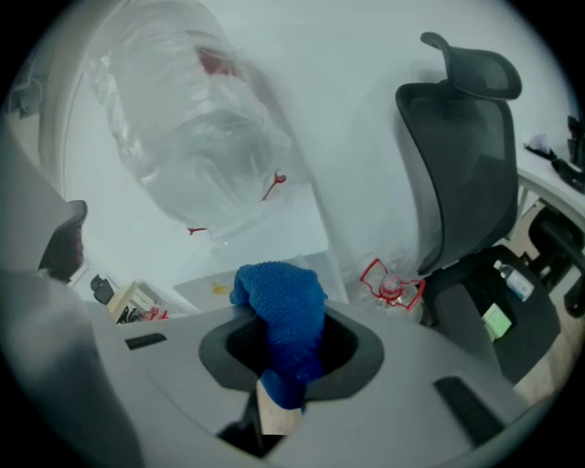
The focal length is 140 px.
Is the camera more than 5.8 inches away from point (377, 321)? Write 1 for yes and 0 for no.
0
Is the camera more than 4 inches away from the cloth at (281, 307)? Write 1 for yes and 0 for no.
0
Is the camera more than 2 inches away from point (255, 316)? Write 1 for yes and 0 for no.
1
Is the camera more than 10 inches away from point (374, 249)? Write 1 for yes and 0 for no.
1
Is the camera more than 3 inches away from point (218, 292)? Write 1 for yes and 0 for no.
1
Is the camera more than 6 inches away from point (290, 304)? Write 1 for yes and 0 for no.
0
